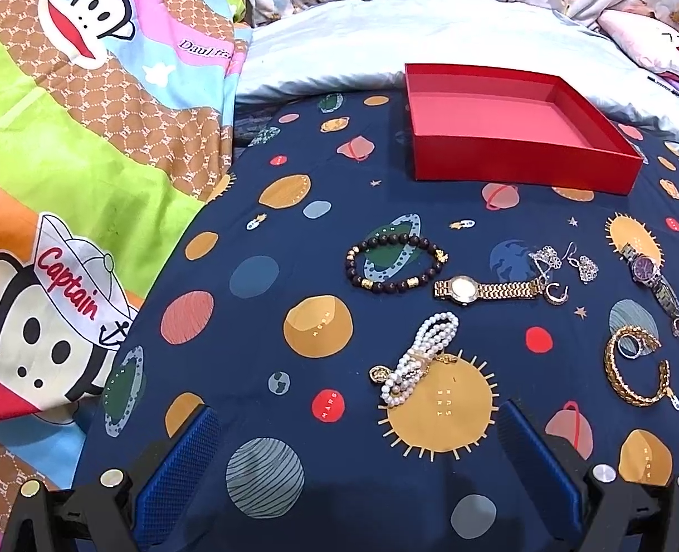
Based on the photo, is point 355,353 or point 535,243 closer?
point 355,353

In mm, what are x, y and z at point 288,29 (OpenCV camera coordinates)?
(-148, -690, 768)

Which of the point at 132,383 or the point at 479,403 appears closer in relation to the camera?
the point at 479,403

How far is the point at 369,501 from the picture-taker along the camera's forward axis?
15.0 cm

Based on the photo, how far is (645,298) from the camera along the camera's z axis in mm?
191

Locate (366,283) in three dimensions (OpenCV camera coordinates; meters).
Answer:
(0.018, 0.005, 0.235)

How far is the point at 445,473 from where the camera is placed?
153 mm

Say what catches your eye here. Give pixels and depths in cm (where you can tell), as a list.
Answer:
- pearl bracelet [420,360]
- dark bead bracelet [395,270]
- gold watch [489,290]: 22.0 cm

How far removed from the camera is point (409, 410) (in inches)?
7.08

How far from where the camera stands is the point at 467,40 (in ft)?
1.78

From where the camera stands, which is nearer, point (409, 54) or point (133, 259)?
point (133, 259)

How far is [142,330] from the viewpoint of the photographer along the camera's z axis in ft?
0.81

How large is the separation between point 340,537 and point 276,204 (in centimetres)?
27.4

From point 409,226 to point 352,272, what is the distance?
0.212 feet

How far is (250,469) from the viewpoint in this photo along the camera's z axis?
0.17 meters

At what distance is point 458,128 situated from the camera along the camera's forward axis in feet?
1.20

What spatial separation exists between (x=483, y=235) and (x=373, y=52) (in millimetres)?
441

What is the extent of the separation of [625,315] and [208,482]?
0.31m
